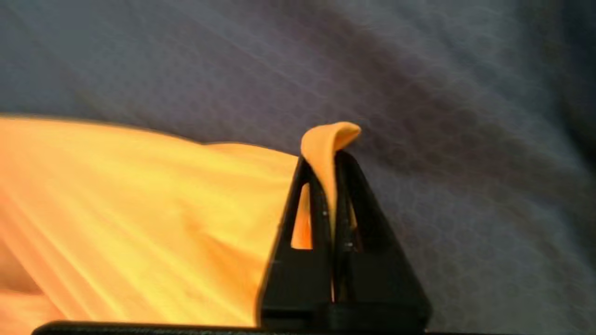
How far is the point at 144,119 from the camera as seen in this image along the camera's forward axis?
166mm

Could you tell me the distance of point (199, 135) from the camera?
0.153m

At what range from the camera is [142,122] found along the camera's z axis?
167 mm

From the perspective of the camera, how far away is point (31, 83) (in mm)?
216

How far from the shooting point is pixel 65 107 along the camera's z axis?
20.0 centimetres

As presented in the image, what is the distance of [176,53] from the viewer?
5.74 inches

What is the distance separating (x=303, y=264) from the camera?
7.7cm

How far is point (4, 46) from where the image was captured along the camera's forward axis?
224 millimetres

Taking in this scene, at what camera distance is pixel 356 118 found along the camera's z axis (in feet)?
0.402

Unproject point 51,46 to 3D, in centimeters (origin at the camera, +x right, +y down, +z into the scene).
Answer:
(-16.0, -7.9, 19.0)
